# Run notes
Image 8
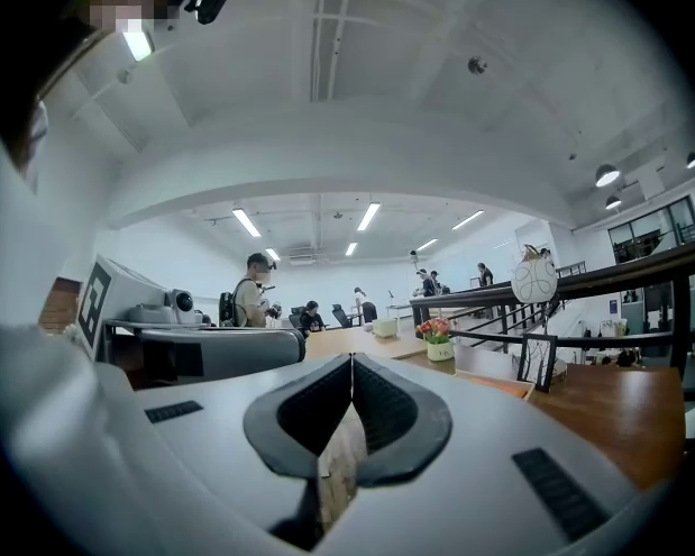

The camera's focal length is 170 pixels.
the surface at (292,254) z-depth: 16 feet.
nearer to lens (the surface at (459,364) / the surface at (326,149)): The surface at (459,364).
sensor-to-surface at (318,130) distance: 5 feet.
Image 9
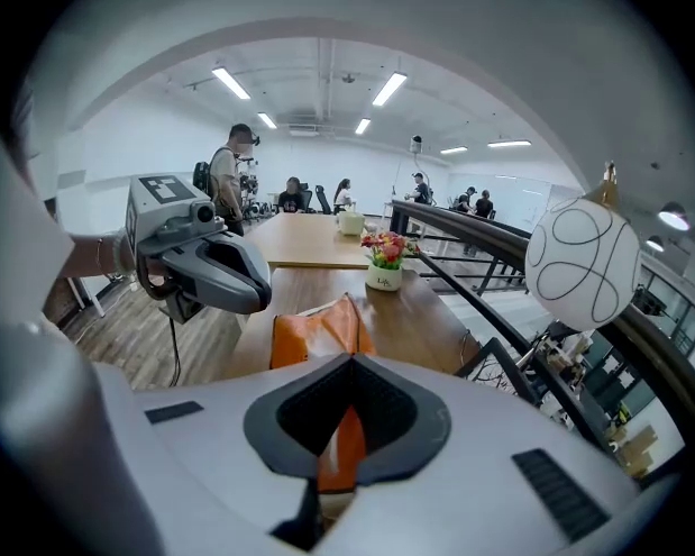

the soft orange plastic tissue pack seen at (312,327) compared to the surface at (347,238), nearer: The soft orange plastic tissue pack seen at (312,327).
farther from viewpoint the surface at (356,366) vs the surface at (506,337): The surface at (506,337).
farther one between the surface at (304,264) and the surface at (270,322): The surface at (304,264).
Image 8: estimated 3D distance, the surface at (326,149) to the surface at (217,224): 11 feet.
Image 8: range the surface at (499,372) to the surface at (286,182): 6 feet.
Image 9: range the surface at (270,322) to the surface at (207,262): 1 foot.
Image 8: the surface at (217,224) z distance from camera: 11 feet.
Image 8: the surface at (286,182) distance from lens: 5 feet.
